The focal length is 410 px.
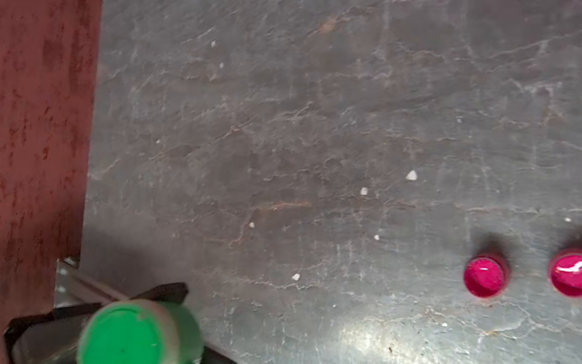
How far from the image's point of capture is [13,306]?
2.129ft

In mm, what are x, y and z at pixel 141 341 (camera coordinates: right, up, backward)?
(-52, -52, -139)

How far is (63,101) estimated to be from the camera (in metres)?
0.674

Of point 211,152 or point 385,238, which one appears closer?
point 385,238

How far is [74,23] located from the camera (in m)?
0.676

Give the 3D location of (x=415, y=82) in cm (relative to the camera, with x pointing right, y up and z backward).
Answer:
(11.3, 8.2, -38.2)

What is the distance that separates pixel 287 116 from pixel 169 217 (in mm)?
214

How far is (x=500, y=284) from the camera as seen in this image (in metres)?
0.303

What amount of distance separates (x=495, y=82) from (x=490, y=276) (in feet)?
0.485

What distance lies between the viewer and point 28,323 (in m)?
0.205

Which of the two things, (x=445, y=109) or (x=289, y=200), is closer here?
(x=445, y=109)

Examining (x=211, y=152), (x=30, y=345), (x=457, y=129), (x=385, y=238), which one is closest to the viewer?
(x=30, y=345)

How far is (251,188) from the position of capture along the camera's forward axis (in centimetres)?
47.9

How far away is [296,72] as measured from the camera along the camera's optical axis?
453mm

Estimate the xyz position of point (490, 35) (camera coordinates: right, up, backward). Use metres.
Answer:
(0.165, 0.110, -0.350)

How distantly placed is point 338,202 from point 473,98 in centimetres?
15.0

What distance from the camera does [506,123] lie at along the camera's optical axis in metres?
0.338

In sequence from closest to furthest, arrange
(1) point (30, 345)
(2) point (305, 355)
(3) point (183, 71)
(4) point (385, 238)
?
1. (1) point (30, 345)
2. (4) point (385, 238)
3. (2) point (305, 355)
4. (3) point (183, 71)

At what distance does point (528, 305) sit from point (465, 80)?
0.182m

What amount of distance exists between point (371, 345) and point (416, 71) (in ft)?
0.799

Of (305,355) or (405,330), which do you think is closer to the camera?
(405,330)

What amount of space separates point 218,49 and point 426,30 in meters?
0.248

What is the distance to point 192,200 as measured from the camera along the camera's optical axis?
531 millimetres
